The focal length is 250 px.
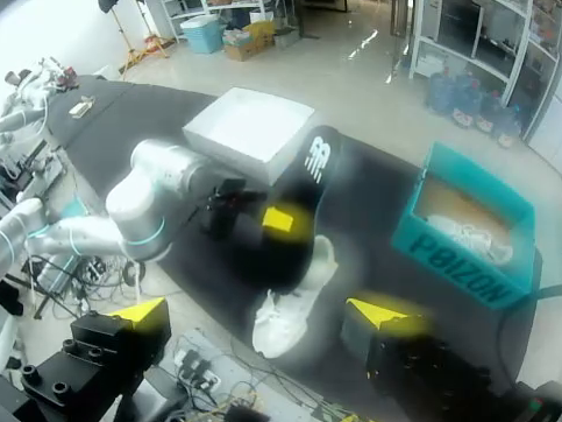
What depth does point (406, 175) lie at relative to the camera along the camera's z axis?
2.307ft

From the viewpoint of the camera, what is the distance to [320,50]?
2809 mm

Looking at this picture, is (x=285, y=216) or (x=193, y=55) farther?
(x=193, y=55)

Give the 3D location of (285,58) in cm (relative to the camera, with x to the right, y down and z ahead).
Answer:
(9.8, -196.5, 275.3)

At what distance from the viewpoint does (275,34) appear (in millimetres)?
2826

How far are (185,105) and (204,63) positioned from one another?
2676 mm

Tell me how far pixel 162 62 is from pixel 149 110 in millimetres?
3446

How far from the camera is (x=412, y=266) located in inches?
22.10

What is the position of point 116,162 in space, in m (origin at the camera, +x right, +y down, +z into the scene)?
(-0.731, -0.222, 0.912)

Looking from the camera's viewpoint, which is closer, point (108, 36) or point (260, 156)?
point (260, 156)

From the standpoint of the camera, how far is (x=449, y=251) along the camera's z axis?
0.452 metres

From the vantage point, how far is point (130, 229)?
1.251ft

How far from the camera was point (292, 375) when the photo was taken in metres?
0.464

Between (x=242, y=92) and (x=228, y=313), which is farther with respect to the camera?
(x=242, y=92)

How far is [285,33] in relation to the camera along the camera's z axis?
2.844 m

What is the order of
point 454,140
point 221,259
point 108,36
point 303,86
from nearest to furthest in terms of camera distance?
point 221,259
point 454,140
point 303,86
point 108,36

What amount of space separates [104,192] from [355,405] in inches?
44.34

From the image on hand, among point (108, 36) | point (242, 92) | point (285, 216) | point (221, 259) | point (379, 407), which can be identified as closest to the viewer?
point (285, 216)

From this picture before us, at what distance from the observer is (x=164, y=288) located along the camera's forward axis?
1.376 metres

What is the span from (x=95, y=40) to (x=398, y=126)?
4720 millimetres

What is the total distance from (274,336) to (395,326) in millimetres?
447

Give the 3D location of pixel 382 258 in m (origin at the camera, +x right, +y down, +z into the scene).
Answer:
(0.261, 0.119, 0.585)

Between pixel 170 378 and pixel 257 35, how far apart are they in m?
3.681
